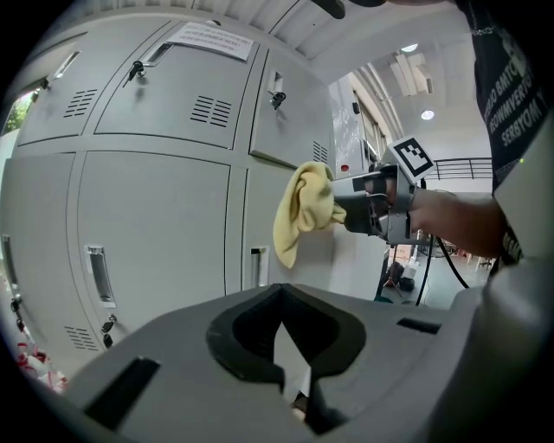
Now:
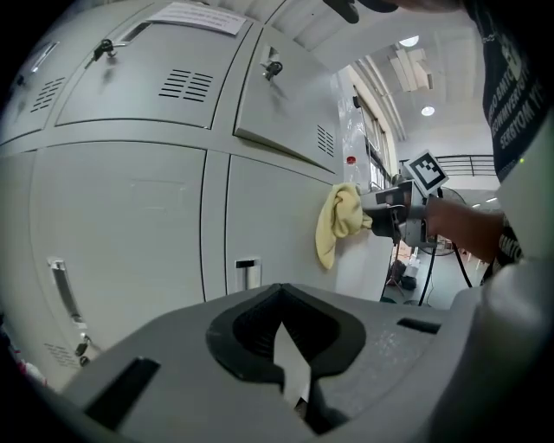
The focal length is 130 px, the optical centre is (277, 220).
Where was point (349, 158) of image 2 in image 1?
[343, 166]
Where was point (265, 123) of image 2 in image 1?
[272, 144]
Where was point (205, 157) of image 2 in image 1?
[229, 170]
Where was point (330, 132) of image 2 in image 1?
[324, 146]
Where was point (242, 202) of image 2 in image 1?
[256, 206]
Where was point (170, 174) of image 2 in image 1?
[203, 183]
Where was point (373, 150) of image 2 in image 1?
[373, 154]
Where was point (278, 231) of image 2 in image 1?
hidden
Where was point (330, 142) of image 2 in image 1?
[324, 155]
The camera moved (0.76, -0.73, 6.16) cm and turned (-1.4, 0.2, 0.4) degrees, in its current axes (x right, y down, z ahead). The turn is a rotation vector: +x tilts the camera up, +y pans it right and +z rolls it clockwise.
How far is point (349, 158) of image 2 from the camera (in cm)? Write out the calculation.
Match in image 1: (343, 166)
Lens distortion: too large to triangulate
Depth ≈ 42.1 cm
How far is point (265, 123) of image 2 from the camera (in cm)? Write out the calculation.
Match in image 1: (272, 144)
Lens distortion: too large to triangulate
Depth ≈ 17.7 cm
